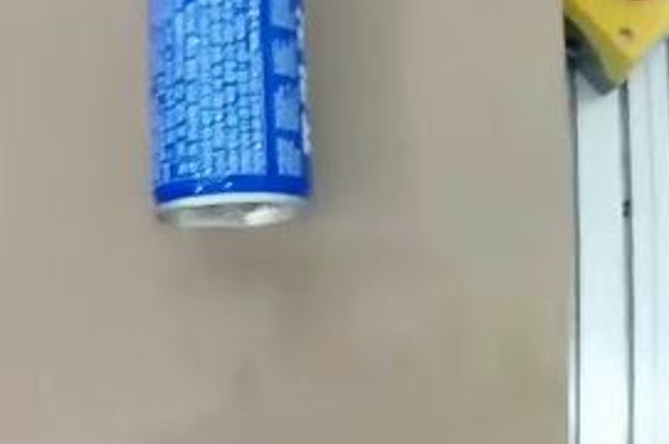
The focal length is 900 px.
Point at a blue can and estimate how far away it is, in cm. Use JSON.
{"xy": [230, 87], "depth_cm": 26.7}
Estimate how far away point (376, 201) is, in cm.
31.8
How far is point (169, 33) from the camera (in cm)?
27.1
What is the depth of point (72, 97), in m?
0.311
